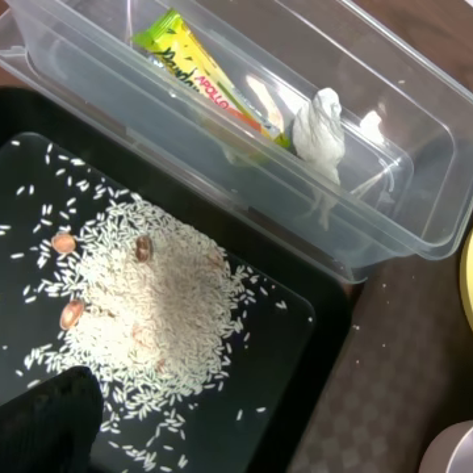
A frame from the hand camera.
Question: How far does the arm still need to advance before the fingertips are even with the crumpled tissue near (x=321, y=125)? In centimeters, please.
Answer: It's 25.9 centimeters.

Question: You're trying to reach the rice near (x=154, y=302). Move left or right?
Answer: From what I can see, left.

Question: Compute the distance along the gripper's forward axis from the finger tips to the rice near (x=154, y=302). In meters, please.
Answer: Roughly 0.166 meters ahead of the tips.

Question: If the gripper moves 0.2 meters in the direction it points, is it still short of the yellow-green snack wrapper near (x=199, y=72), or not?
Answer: yep

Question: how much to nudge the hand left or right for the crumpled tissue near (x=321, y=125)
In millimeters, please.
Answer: 21 millimeters to the right, roughly.

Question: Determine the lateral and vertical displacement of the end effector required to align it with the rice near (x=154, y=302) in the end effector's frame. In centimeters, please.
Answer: The sideways and vertical offset from the gripper's axis to the rice near (x=154, y=302) is 9.3 centimeters to the left and 9.3 centimeters down.

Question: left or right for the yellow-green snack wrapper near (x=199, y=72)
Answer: Left, judging by the image.

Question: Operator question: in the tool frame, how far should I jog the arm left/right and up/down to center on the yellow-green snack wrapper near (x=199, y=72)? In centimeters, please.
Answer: It's 7.2 centimeters to the left and 4.2 centimeters up.

